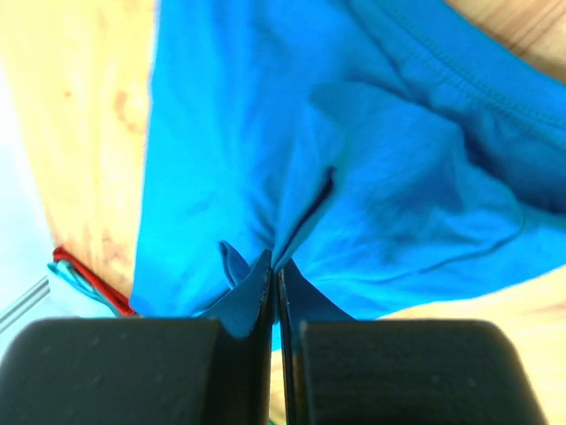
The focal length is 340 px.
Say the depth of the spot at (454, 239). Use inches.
6.3 inches
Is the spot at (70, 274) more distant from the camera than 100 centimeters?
nope
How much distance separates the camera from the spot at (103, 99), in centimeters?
27.5 centimeters
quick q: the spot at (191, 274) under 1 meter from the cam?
yep
